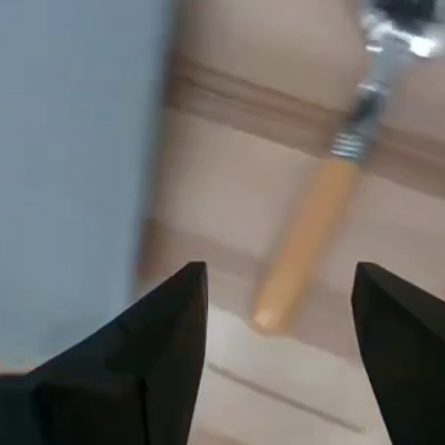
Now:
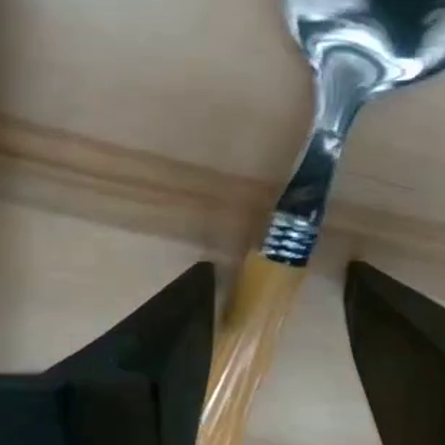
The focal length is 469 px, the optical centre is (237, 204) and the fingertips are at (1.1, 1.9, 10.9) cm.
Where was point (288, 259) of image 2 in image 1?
[350, 159]
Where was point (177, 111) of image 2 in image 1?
[292, 65]
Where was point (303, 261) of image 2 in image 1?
[360, 160]
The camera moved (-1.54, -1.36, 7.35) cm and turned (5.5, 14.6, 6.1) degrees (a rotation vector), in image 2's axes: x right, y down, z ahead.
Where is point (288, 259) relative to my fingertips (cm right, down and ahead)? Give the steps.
Same point in image 1: (350, 159)
Lens distortion: small
With the camera's turn undone = (350, 159) rotated by (-5.5, -14.6, -6.1) degrees = (225, 200)
Shift in x = 225 − 288 = -63 px
Pixels from centre = 225 − 237 = -12 px
Depth = (focal length × move right − pixels from centre × move ahead) / shift = (469 × (-1.54) − (-12) × 7.35) / (-63) = (-722.26 − (-88.2)) / (-63) = -634.06 / (-63) = 10.1 cm
Right of the camera = (x − centre x) × depth / focal length = (288 − 237) × 10.1 / 469 = 1.1 cm
Down from the camera = (y − centre y) × depth / focal length = (259 − 204) × 10.1 / 469 = 1.2 cm
From the fingertips = (right, down, depth) − fingertips = (1.1, 1.2, 10.1) − (1.1, 1.9, 10.9) = (0.0, -0.7, -0.8) cm
If I closed now, would that point be between the fingertips? yes
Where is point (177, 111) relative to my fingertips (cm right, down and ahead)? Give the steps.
Same point in image 1: (292, 65)
Lens distortion: small
With the camera's turn undone = (292, 65) rotated by (-5.5, -14.6, -6.1) degrees = (160, 114)
Shift in x = 160 − 177 = -17 px
Pixels from centre = 160 − 237 = -77 px
Depth = (focal length × move right − pixels from centre × move ahead) / shift = (469 × (-1.54) − (-77) × 7.35) / (-17) = (-722.26 − (-565.95)) / (-17) = -156.31 / (-17) = 9.2 cm
Right of the camera = (x − centre x) × depth / focal length = (177 − 237) × 9.2 / 469 = -1.2 cm
Down from the camera = (y − centre y) × depth / focal length = (111 − 204) × 9.2 / 469 = -1.8 cm
From the fingertips = (right, down, depth) − fingertips = (-1.2, -1.8, 9.2) − (1.1, 1.9, 10.9) = (-2.3, -3.7, -1.7) cm
If I closed now, would that point be between the fingertips? no
